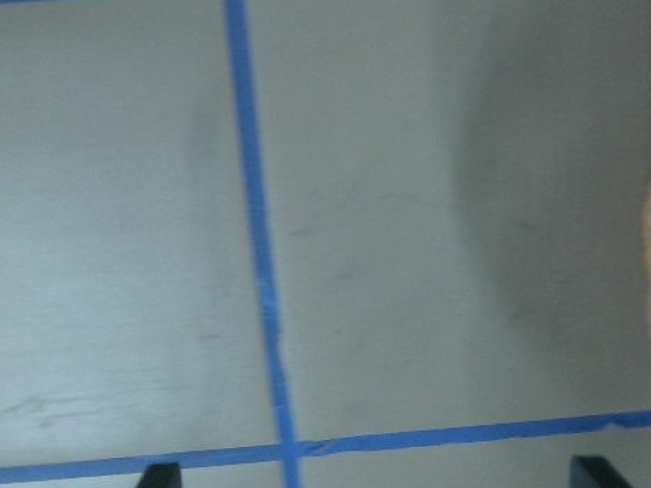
Question: Estimate how far from the lens point (128,62) is. Answer in metres.
Answer: 0.285

Question: Let me know the depth of point (185,250). Answer in metres.
Answer: 0.309

Question: camera to point (361,289) distance pls
Answer in metres.
Answer: 0.319

Question: Which one is more in the foreground, point (296,104) or point (193,448)?
Answer: point (296,104)

Question: Point (193,448) to point (262,377), how far (metres)?
Answer: 0.055

Question: Say the depth of point (627,55). Answer in metres.
Answer: 0.294

